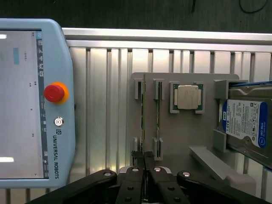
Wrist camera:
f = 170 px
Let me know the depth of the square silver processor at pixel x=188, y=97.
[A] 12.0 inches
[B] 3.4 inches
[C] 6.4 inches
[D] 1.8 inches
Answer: A
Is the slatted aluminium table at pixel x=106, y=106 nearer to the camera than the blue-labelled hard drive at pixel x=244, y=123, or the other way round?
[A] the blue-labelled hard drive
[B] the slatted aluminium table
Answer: A
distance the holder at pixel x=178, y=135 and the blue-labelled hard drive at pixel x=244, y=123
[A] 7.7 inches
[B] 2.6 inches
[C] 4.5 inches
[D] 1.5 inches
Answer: C
